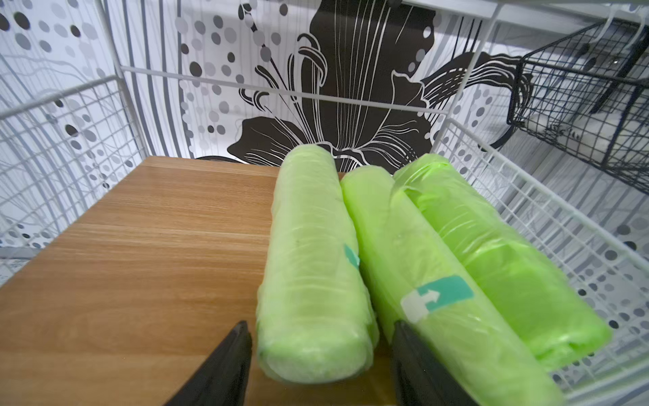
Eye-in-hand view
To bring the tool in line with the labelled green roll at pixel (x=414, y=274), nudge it right.
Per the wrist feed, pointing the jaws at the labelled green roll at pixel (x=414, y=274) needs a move up.
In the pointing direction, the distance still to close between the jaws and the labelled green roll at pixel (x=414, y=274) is 11 mm.
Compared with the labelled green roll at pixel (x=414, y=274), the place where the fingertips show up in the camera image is lower.
